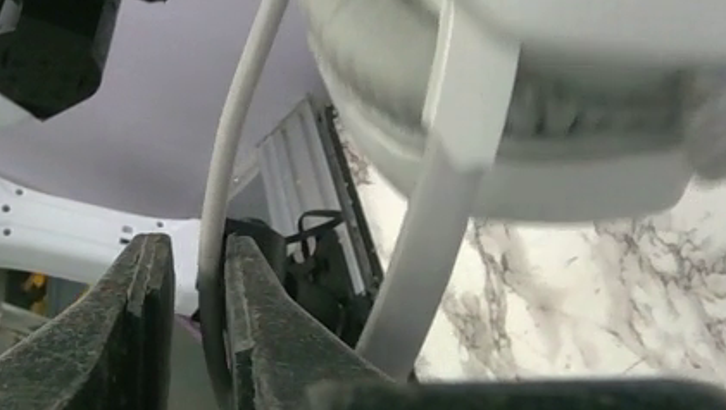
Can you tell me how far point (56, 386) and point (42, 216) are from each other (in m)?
0.49

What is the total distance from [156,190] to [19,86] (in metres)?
0.57

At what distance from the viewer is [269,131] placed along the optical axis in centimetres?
89.0

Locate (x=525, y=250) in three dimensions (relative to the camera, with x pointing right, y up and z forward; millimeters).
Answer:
(112, -32, 567)

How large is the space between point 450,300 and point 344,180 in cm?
20.0

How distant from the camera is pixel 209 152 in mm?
881

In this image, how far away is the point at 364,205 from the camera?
0.71 m

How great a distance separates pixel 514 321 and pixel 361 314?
0.497ft

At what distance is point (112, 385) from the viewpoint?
0.07m

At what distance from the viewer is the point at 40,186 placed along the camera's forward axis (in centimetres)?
86.2

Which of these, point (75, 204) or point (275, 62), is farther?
point (275, 62)

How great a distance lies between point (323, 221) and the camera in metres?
0.73

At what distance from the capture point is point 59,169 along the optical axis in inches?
33.52

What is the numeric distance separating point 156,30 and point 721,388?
0.58m

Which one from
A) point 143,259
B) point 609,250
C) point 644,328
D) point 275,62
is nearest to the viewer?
point 143,259

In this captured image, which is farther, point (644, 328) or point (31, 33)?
point (644, 328)

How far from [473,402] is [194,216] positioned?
3.090 ft

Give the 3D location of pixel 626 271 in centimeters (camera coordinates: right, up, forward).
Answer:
(16.0, -4.0, 50.7)

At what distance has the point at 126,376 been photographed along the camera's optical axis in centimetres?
8.4

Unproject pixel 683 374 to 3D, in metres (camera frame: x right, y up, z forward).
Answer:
(0.173, -0.093, 0.459)

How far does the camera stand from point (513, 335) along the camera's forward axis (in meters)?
0.55

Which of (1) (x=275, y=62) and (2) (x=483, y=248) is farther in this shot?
(1) (x=275, y=62)

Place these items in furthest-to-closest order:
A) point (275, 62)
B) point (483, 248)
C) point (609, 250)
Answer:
1. point (275, 62)
2. point (483, 248)
3. point (609, 250)
